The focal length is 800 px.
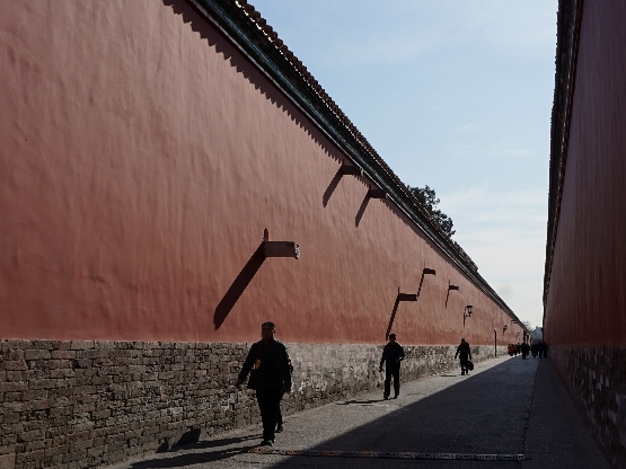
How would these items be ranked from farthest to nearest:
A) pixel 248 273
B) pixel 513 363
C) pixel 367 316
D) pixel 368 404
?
1. pixel 513 363
2. pixel 367 316
3. pixel 368 404
4. pixel 248 273

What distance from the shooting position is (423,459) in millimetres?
7813

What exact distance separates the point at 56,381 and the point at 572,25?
8.27 meters

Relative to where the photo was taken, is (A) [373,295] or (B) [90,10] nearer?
(B) [90,10]

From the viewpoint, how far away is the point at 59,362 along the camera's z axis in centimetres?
692

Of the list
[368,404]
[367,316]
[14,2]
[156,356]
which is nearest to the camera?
[14,2]

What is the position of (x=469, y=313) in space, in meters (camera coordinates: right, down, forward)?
(7.13, 3.61, 35.88)

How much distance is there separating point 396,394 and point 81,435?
925 cm

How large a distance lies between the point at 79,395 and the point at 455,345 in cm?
2547

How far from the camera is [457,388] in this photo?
18013mm

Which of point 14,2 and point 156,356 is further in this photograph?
point 156,356

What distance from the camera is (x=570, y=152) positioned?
48.1 ft

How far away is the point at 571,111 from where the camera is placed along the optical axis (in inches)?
525

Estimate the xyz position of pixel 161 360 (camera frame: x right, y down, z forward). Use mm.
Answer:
(-1581, 1323, 8529)

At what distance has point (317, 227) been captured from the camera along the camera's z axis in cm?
1413

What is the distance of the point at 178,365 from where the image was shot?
349 inches

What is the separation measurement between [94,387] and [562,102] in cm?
1073

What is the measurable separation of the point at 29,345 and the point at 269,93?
6.35 metres

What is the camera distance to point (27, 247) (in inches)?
263

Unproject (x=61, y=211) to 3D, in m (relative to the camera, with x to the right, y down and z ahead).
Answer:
(-2.19, -0.20, 7.12)

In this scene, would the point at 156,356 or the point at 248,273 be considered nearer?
the point at 156,356

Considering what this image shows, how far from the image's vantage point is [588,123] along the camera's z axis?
370 inches

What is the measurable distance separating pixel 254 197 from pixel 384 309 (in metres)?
8.51
